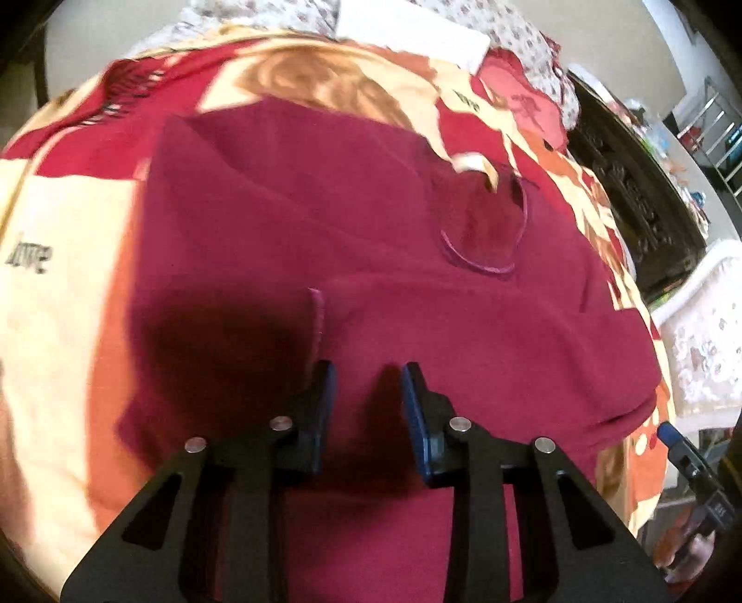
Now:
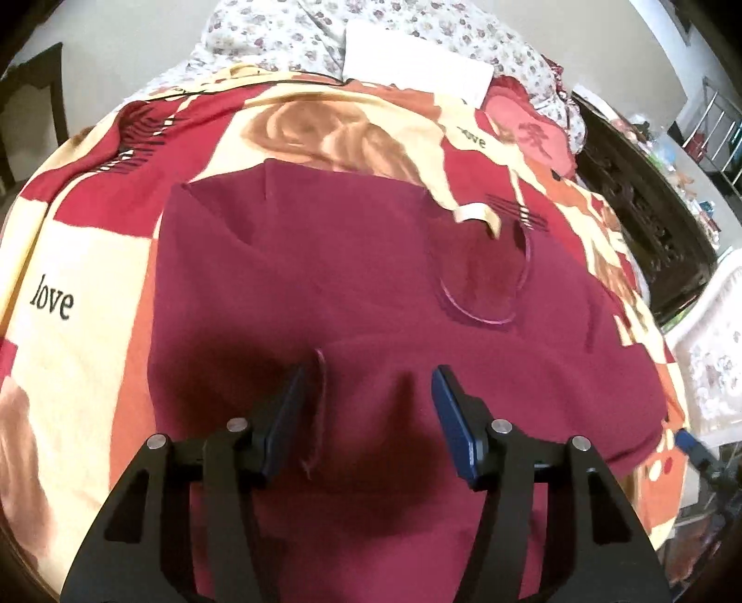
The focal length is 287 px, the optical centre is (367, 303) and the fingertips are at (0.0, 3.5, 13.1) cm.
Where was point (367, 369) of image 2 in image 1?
[367, 311]
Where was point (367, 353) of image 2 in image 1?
[368, 293]
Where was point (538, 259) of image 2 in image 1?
[535, 215]
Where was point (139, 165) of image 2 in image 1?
[125, 116]
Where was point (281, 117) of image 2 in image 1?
[275, 67]
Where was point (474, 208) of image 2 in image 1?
[473, 159]
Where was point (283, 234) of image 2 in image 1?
[282, 169]
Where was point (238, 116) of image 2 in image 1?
[230, 66]
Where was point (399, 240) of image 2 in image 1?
[399, 182]
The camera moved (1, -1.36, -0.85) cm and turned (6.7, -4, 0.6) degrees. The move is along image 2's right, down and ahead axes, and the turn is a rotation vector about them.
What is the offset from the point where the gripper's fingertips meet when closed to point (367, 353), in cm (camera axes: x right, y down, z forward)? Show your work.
Match in image 1: (368, 293)
Lens distortion: small
Corrected for the turn = (368, 293) rotated by (-6.7, 4, -0.6) degrees = (388, 327)
Disparity in y = 327 - 353 = -26 px
Pixels from centre = 327 - 303 = 24 px
Depth = (focal length * move down - pixels from centre * move ahead) / disparity = (287 * (-1.36) - 24 * (-0.85)) / (-26) = (-390.32 - (-20.4)) / (-26) = -369.92 / (-26) = 14.2 cm
Right of the camera = (x - centre x) * depth / focal length = (367 - 367) * 14.2 / 287 = 0.0 cm
Down from the camera = (y - centre y) * depth / focal length = (353 - 303) * 14.2 / 287 = 2.5 cm
From the fingertips = (right, down, depth) - fingertips = (0.0, 2.5, 14.2) - (0.0, 3.5, 13.1) = (0.0, -1.0, 1.1) cm
Between the fingers? maybe
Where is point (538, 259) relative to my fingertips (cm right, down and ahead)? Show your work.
Match in image 1: (535, 215)
Lens distortion: too large to triangulate
Depth by eye ≈ 20.2 cm
Right of the camera ≈ 14.0 cm
Down from the camera ≈ -3.6 cm
From the fingertips = (right, down, depth) - fingertips = (14.0, -3.6, 20.2) - (0.0, 3.5, 13.1) = (14.0, -7.1, 7.1) cm
Between the fingers? no
